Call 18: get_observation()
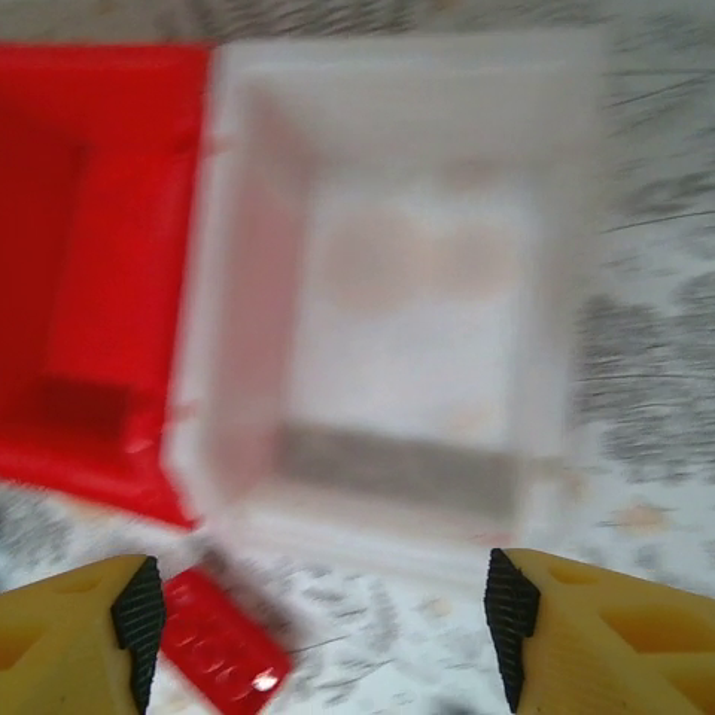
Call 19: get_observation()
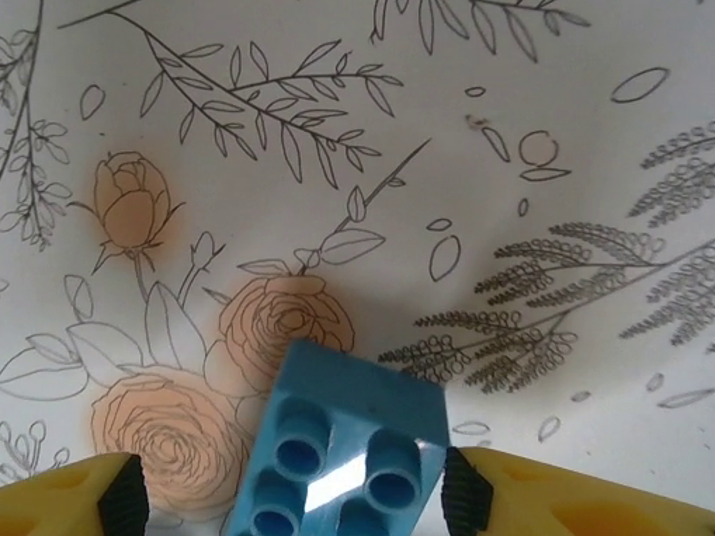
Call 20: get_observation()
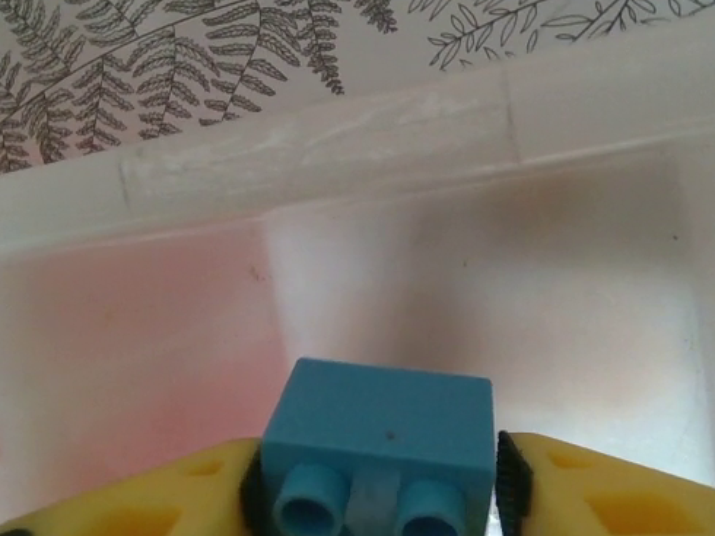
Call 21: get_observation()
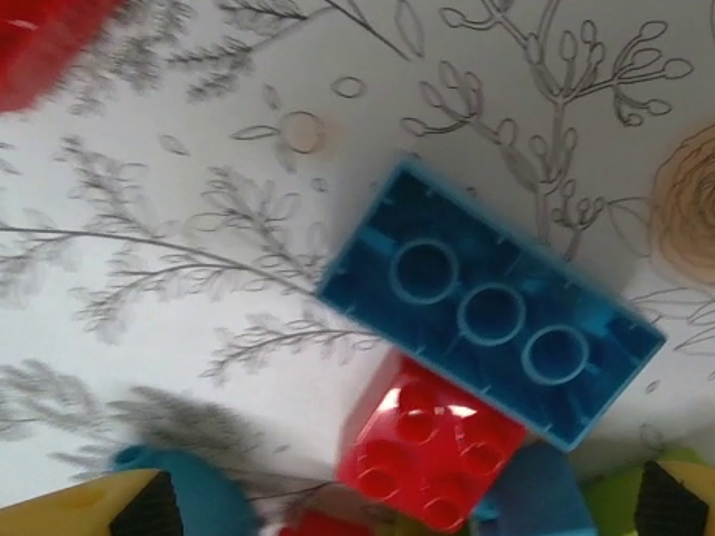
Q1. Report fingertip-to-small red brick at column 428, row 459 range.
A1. ~3.9 centimeters.

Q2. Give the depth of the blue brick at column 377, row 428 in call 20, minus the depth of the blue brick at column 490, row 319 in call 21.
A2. -3.9 centimeters.

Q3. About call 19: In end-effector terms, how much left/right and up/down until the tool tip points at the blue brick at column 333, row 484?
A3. 0.7 centimeters right and 0.3 centimeters down.

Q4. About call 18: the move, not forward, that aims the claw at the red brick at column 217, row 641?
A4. 4.3 centimeters left and 14.1 centimeters down.

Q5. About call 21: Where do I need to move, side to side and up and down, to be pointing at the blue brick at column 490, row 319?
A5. 1.7 centimeters right and 1.0 centimeters up.

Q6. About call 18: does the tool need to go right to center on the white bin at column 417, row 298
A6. Yes.

